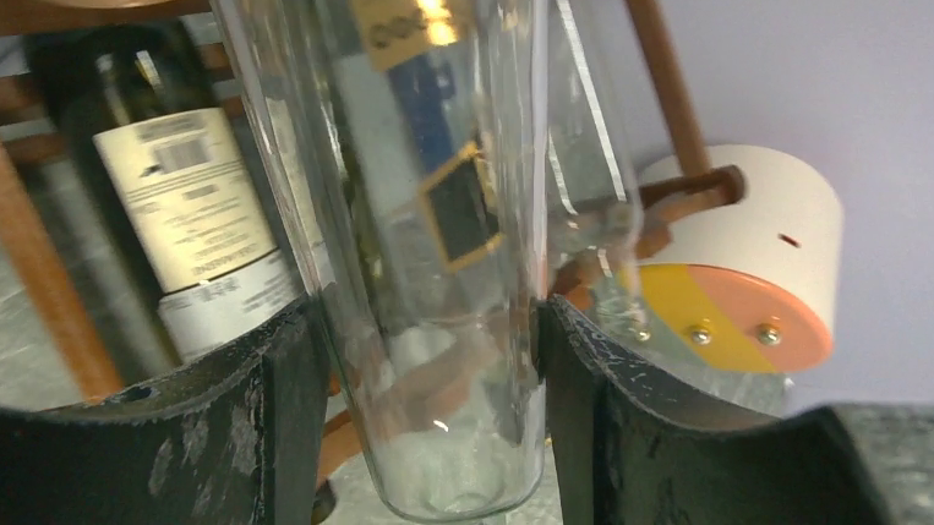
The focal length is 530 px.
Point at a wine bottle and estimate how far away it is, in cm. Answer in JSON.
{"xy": [119, 75], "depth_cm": 23.9}
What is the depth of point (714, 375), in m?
0.840
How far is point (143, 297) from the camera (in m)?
0.255
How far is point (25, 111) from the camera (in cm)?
25.5
